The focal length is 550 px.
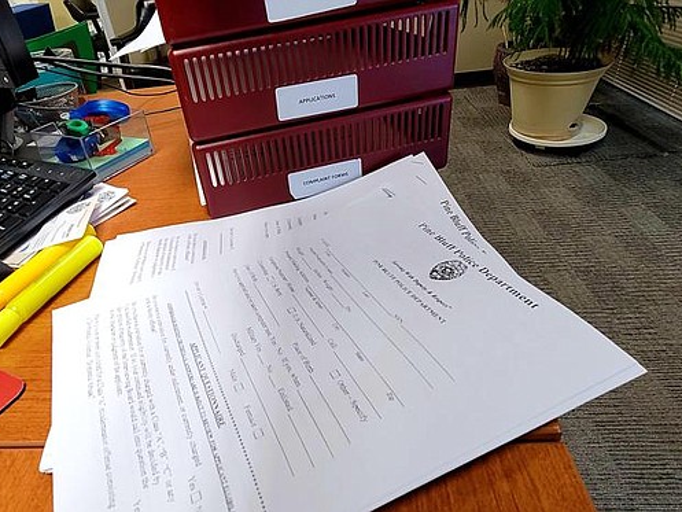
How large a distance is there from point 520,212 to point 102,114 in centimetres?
143

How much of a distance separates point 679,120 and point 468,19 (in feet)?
3.63

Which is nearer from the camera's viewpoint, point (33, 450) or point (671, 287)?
point (33, 450)

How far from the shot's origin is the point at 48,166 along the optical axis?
568 mm

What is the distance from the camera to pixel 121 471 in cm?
29

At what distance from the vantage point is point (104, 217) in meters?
0.55

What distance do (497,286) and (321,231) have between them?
0.51ft

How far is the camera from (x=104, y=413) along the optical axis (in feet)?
1.06

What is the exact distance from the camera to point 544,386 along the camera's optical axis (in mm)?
309

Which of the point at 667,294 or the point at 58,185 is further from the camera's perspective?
the point at 667,294

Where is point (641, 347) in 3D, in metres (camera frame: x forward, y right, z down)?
(1.30, 0.66, 0.21)

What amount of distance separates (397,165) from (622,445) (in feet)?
2.85

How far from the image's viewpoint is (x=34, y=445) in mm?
322

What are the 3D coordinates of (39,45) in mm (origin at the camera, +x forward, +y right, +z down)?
(960, -559, -389)

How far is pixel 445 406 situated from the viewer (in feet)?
1.00

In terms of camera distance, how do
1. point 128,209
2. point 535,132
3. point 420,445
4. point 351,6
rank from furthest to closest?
point 535,132 > point 128,209 > point 351,6 > point 420,445

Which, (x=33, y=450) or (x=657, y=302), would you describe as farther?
(x=657, y=302)

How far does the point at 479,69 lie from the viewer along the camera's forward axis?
3.05 meters

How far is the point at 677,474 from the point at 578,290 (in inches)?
20.5

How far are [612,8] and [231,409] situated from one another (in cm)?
177

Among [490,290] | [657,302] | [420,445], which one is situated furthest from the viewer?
[657,302]

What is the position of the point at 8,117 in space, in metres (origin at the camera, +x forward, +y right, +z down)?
(0.67, -0.43, -0.18)

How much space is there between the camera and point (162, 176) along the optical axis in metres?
0.64
